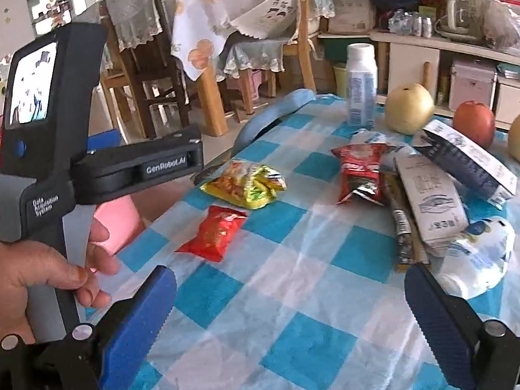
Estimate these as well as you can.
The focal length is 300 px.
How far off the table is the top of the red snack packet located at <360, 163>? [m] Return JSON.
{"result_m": 0.032}
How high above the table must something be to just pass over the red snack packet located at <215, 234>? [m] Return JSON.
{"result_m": 0.024}
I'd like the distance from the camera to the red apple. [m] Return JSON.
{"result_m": 0.369}
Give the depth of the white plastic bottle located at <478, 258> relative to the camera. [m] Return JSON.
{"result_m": 0.217}
